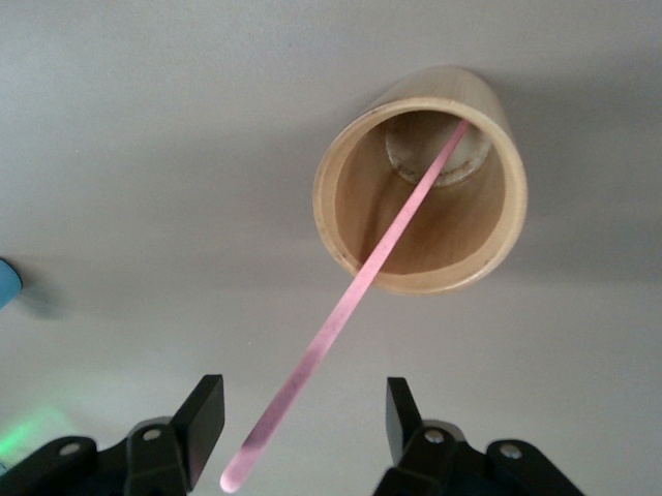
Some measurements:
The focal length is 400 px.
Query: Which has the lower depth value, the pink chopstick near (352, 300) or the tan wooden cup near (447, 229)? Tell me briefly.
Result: The closer one is the pink chopstick.
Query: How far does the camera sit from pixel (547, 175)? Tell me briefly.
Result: About 25.1 cm from the camera.
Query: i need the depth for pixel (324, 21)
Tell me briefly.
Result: Roughly 24.6 cm.
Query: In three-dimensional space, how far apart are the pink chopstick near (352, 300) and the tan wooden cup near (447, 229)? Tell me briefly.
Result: About 8.4 cm, straight-line.
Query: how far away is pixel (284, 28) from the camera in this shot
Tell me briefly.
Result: I'd estimate 25.5 cm.
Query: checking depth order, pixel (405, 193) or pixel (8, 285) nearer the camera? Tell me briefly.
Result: Pixel (405, 193) is in front.
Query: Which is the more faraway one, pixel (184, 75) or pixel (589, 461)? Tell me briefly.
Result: It's pixel (589, 461).
